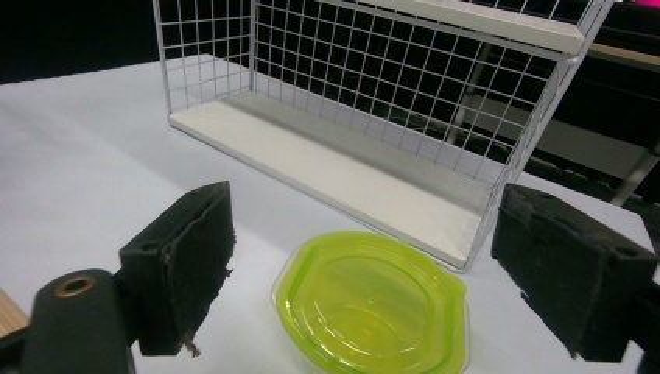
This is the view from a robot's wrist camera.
Which is nearer to us in this shot, the surface at (x=153, y=312) or the surface at (x=505, y=35)? -> the surface at (x=153, y=312)
From where the camera sits, does the surface at (x=237, y=276) lie nearer than the lid at pixel (x=372, y=303)? Yes or no? -> no
Which would the camera see as farther away: the surface at (x=332, y=267) or the surface at (x=592, y=209)? -> the surface at (x=592, y=209)
Depth-wise, the surface at (x=598, y=164) or the surface at (x=304, y=318): which comes first? -> the surface at (x=304, y=318)
